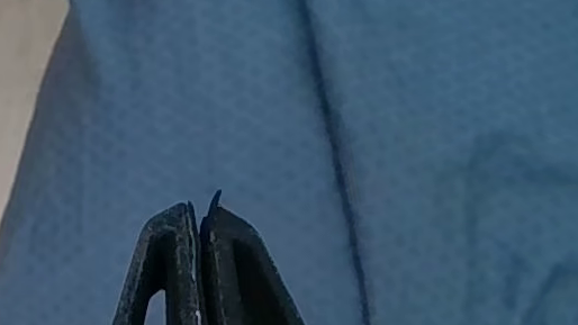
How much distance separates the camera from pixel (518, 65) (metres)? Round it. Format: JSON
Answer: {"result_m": 0.33}
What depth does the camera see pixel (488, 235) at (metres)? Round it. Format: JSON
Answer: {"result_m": 0.31}
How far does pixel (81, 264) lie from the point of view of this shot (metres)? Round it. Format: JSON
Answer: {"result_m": 0.31}
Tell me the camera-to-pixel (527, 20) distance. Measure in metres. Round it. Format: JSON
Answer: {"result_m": 0.33}
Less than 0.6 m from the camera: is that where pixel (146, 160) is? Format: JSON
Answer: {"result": true}
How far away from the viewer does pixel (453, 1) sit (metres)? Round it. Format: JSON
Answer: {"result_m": 0.33}
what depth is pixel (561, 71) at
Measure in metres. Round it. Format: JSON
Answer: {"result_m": 0.33}
